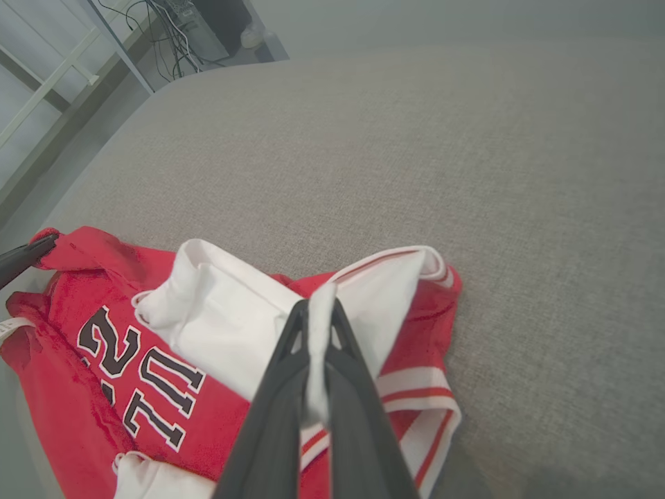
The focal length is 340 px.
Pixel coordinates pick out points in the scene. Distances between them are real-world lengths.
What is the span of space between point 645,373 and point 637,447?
2.8cm

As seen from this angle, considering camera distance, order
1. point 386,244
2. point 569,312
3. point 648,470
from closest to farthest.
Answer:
point 648,470 < point 569,312 < point 386,244

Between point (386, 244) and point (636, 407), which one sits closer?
point (636, 407)

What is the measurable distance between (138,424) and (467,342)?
213 mm

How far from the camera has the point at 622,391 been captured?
0.421 feet

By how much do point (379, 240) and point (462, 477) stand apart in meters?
0.14

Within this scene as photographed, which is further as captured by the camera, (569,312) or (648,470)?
(569,312)

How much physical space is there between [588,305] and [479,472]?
0.09 metres

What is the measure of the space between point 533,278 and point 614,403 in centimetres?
6.2

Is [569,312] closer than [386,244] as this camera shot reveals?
Yes

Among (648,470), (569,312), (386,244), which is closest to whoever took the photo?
(648,470)

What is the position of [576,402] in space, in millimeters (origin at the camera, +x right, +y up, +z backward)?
(96, -60, -133)

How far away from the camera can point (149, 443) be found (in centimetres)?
20.4

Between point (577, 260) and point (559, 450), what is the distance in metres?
0.09

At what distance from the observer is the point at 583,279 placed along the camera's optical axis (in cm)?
16.1

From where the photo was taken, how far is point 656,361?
0.426 feet

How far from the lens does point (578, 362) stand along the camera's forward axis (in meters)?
0.14

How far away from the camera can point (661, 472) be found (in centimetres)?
11.0

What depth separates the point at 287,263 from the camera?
0.787 feet

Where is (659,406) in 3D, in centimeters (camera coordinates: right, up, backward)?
(11.8, -5.7, -12.1)

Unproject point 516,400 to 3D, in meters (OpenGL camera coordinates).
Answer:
(0.077, -0.063, -0.142)

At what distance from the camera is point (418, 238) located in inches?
8.44

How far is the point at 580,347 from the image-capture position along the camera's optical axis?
14.4cm
